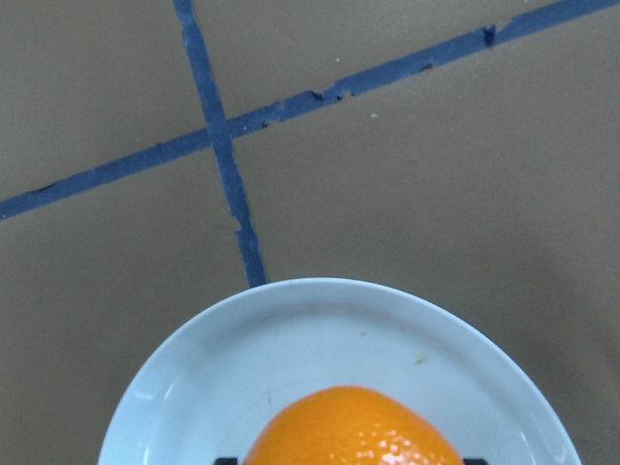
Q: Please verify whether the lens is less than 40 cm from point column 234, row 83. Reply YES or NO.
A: YES.
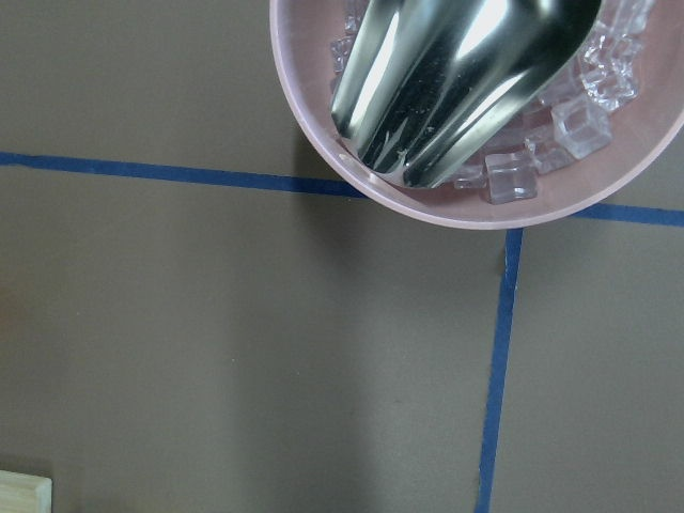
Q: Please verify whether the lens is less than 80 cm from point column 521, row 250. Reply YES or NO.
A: YES.
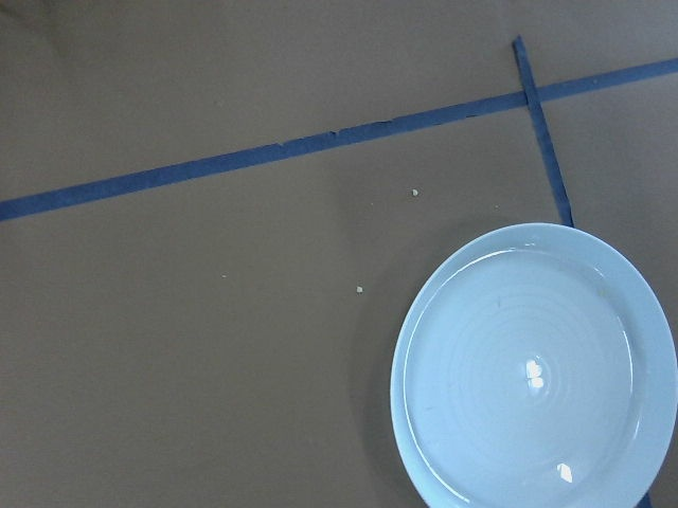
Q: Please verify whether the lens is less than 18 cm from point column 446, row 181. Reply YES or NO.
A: NO.
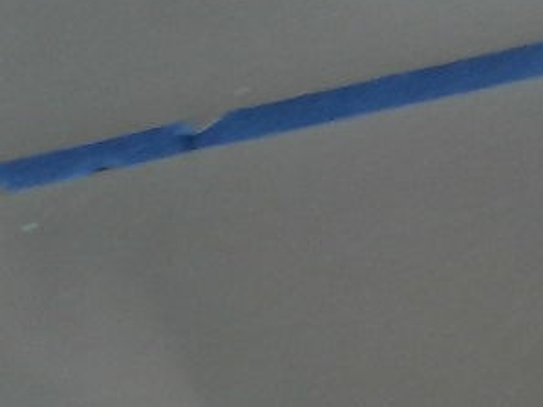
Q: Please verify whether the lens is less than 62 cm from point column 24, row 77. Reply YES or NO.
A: YES.
